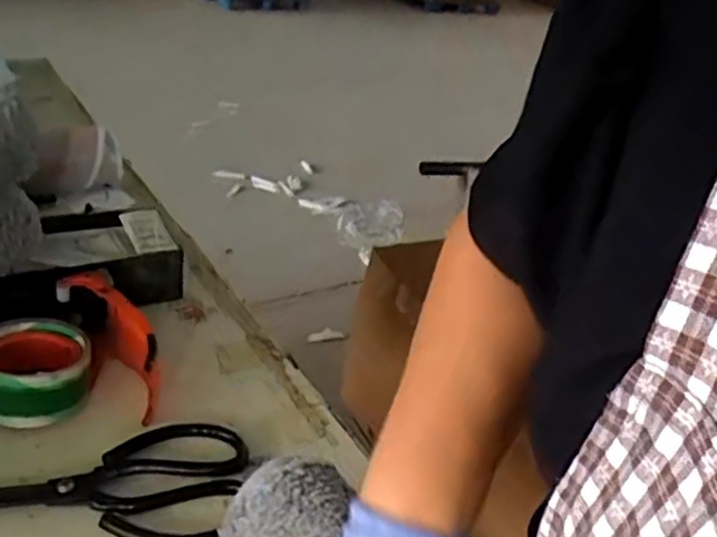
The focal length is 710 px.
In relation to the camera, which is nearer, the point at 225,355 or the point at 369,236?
the point at 225,355

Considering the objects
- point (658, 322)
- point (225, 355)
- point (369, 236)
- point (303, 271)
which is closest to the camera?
point (658, 322)

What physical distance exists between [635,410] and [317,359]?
181.6cm

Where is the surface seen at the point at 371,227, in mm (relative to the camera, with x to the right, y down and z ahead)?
(48, -146, 2563)

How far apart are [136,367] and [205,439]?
115mm

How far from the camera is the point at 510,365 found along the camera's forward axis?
0.373 metres

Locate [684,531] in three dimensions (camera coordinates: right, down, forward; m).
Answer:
(0.090, 0.073, 0.197)

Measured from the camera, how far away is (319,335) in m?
2.053

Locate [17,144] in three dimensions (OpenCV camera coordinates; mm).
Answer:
(-253, -92, 531)

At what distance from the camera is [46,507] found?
470mm

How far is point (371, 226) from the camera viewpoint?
2.564 meters

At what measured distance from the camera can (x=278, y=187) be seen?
265.6 centimetres

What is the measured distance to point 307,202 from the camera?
8.585 feet

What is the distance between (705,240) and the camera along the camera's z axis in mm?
200

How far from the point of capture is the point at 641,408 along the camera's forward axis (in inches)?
8.39

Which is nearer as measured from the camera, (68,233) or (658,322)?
(658,322)

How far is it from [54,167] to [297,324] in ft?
4.274

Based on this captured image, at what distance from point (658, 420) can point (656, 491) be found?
0.067 feet

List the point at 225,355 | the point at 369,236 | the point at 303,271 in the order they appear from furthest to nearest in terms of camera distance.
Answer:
the point at 369,236
the point at 303,271
the point at 225,355

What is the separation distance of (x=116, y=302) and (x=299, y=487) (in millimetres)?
253

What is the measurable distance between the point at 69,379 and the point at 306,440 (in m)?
0.184

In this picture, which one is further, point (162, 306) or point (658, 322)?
point (162, 306)

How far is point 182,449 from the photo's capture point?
0.533 metres
